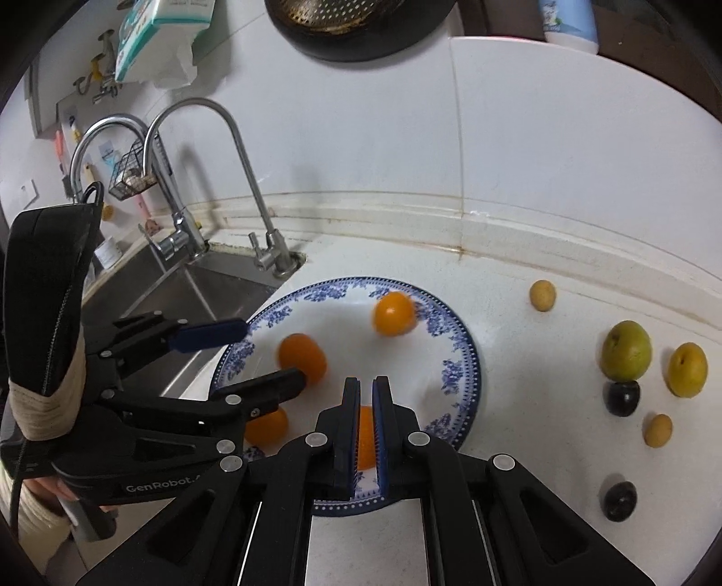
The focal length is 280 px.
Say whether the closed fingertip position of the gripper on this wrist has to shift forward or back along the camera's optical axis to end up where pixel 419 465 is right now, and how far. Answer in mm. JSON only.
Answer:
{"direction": "back", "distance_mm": 60}

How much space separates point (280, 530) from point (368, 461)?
0.117 metres

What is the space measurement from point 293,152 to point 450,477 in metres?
0.403

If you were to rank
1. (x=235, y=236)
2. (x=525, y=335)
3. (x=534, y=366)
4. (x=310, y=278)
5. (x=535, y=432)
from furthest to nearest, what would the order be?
(x=235, y=236)
(x=310, y=278)
(x=525, y=335)
(x=534, y=366)
(x=535, y=432)

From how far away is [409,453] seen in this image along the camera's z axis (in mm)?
73

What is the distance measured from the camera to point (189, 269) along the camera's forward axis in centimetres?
46.4

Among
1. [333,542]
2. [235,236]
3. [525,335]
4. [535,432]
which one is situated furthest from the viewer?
[235,236]

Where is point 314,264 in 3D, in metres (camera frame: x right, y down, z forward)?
(-0.063, -0.056, 0.343)

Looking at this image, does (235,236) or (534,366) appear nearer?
(534,366)

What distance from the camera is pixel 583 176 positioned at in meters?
0.186

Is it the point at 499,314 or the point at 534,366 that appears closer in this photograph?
the point at 534,366

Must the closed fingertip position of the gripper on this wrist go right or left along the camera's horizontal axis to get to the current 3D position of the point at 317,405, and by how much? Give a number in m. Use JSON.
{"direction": "left", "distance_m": 0.037}

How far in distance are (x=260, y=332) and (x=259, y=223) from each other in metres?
0.282

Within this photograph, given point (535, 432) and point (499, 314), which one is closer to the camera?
point (535, 432)

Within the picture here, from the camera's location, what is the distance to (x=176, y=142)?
428 millimetres

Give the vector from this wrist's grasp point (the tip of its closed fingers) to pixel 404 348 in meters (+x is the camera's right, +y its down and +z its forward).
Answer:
(0.030, -0.005, 0.089)

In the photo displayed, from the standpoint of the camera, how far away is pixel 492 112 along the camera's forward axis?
0.641 ft

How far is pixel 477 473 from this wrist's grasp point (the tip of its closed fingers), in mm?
74

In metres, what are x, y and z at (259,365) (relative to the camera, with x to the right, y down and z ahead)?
(-0.093, 0.049, 0.229)

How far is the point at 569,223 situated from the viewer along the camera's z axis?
0.744 feet

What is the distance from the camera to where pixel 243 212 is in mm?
463

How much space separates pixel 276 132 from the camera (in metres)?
0.324

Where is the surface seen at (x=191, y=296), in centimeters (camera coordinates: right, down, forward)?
(-28.7, -2.1, 39.5)

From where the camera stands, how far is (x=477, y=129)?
21.6 centimetres

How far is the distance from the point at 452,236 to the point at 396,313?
5.62 inches

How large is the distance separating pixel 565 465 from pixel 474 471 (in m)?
0.133

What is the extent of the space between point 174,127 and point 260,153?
290 mm
